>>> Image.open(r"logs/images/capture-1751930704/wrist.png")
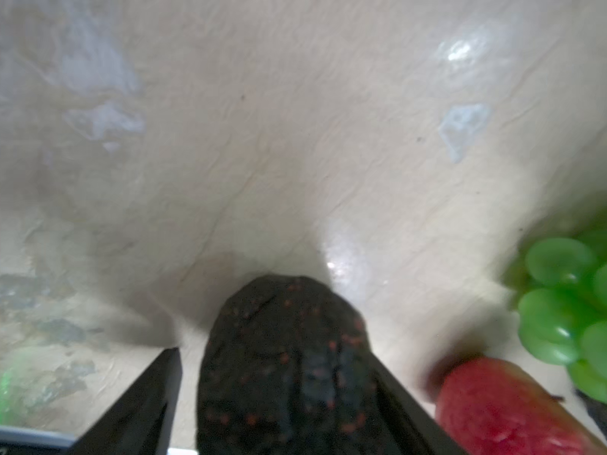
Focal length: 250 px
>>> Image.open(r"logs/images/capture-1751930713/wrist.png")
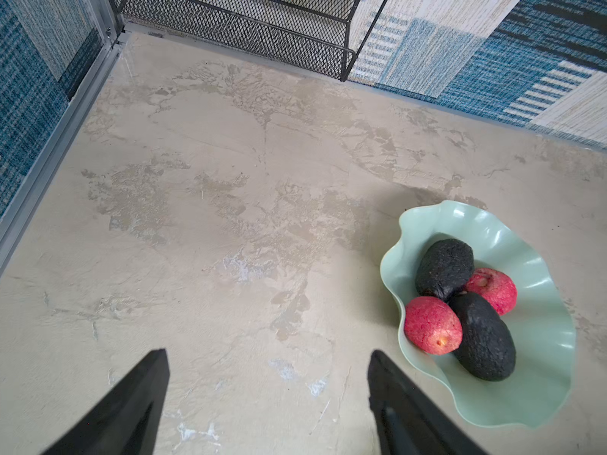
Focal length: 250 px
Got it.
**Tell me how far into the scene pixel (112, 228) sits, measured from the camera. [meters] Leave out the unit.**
0.28

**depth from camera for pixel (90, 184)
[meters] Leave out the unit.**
0.29

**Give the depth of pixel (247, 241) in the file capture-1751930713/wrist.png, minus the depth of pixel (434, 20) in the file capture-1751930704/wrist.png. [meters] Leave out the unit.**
0.25

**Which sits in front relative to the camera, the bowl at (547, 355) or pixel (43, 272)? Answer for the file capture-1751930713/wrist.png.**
pixel (43, 272)

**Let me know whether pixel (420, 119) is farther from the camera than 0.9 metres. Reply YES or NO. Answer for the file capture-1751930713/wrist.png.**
NO

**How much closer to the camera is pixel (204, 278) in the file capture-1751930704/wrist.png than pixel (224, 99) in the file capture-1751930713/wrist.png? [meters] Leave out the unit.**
0.31

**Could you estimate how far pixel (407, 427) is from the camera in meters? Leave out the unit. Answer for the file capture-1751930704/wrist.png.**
0.07

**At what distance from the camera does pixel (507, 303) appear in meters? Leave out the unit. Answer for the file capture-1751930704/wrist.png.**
0.13

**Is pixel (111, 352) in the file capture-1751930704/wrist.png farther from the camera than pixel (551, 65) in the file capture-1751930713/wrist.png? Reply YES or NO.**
NO

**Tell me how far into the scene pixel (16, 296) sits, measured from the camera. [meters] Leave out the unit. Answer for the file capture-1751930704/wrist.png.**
0.07

